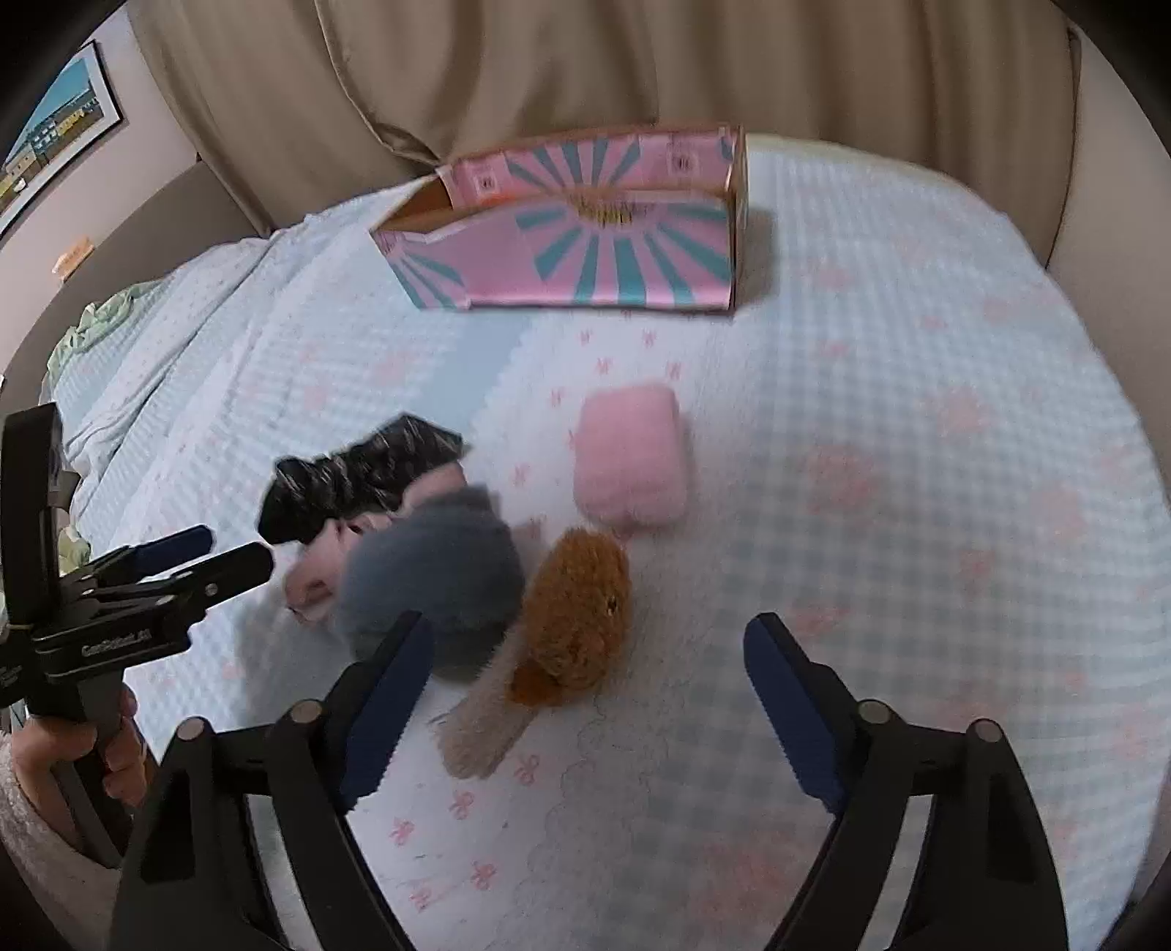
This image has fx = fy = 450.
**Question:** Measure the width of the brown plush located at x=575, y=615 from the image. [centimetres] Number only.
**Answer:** 4.2

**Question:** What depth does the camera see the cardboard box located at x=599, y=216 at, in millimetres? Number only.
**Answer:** 259

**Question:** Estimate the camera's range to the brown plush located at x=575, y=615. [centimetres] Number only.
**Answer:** 16.9

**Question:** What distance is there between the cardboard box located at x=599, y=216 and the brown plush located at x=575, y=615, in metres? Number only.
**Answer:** 0.251

